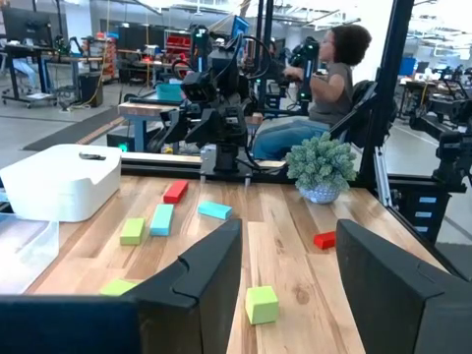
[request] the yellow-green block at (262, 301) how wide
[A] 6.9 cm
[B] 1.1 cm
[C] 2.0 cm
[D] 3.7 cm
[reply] D
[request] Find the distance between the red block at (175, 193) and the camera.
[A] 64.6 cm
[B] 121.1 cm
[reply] A
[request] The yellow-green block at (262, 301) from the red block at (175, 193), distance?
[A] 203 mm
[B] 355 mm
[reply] B
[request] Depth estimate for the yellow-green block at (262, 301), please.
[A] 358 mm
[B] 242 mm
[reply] A
